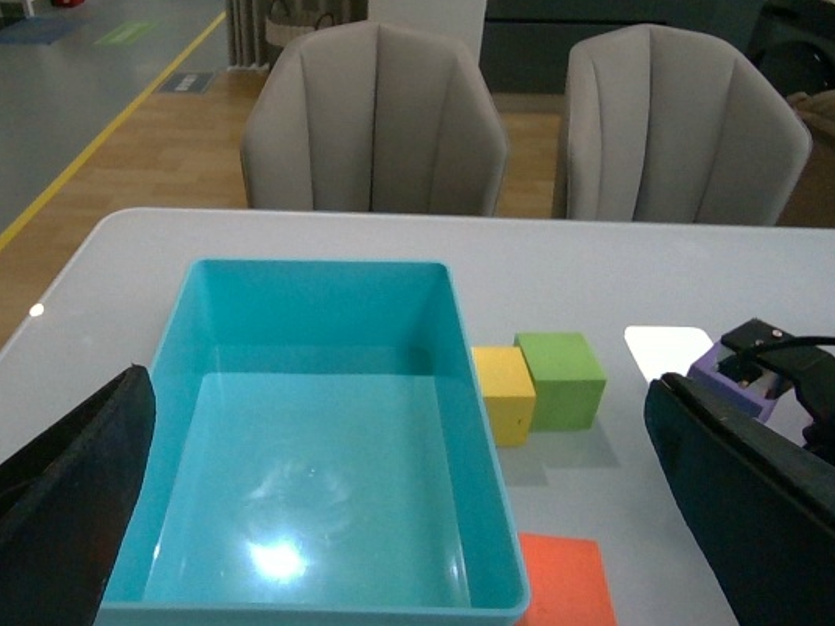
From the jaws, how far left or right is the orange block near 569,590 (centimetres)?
Right: 12.7 cm.
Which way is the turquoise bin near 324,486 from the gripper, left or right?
Left.
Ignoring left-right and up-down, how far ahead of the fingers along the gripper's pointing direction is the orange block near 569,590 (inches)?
Approximately 5.5 in.
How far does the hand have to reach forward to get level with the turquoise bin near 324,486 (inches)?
Approximately 10.4 in.
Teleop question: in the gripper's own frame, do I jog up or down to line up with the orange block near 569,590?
Down.
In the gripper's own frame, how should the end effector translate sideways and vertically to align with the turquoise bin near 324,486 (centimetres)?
Left: 2.0 cm, down: 33.7 cm.
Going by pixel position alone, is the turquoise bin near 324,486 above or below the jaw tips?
Below.
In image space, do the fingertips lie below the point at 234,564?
No.
